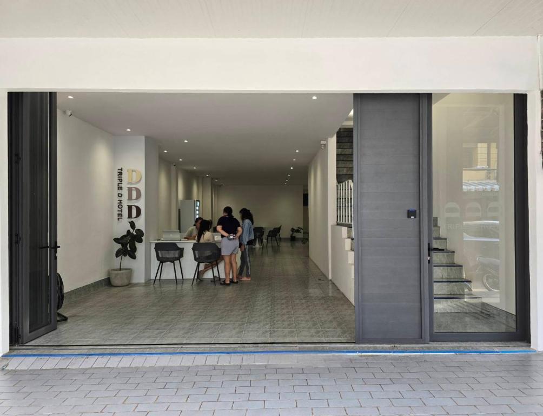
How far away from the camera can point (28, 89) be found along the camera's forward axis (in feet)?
13.1

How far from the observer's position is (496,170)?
14.2 ft

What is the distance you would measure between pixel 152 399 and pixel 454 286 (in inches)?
129

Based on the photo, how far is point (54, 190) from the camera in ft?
15.7

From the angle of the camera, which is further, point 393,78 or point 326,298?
point 326,298

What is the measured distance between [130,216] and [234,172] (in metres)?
7.94

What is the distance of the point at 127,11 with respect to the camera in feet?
11.3

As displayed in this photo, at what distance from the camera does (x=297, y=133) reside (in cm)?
824

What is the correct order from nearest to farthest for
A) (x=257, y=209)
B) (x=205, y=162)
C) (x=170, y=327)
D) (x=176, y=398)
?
(x=176, y=398) < (x=170, y=327) < (x=205, y=162) < (x=257, y=209)

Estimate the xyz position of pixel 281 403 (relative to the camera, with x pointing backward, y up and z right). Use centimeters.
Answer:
(-301, -151, 8)

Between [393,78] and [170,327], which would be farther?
[170,327]

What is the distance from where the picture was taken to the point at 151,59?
13.2 feet

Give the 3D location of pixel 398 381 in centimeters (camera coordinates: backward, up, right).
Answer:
(-337, -150, 110)

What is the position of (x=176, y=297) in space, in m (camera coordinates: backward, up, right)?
(-6.80, -1.56, -1.66)

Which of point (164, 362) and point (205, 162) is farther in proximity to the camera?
point (205, 162)

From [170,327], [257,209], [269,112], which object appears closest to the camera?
[170,327]

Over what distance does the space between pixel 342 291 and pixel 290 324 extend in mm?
2320

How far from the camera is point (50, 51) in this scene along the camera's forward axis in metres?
3.96

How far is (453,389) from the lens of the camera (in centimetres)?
322

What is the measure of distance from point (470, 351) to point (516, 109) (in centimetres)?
265

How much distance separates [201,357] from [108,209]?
17.0ft

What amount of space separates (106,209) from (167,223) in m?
4.66

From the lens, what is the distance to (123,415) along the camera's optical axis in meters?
2.84
